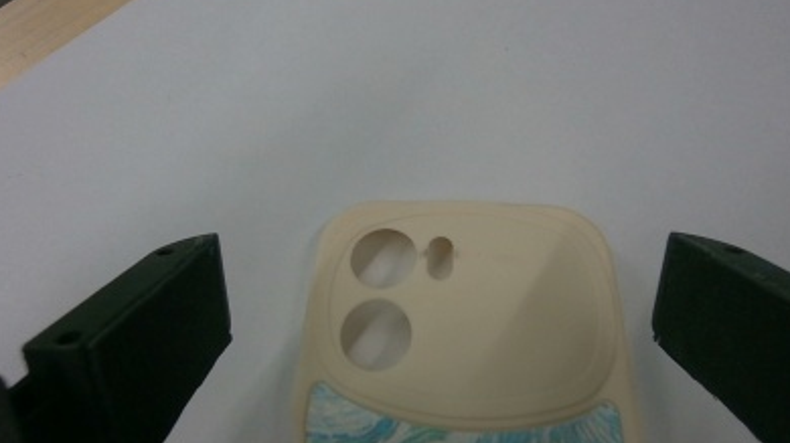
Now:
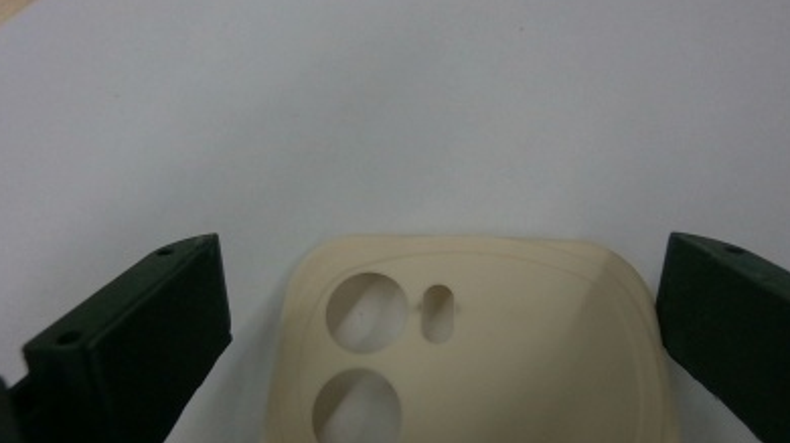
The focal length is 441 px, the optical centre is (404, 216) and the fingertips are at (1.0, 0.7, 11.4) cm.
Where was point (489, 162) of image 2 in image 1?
[483, 150]
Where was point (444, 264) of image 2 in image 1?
[445, 221]
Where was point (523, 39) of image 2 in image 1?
[510, 57]
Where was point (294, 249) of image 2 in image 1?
[322, 215]
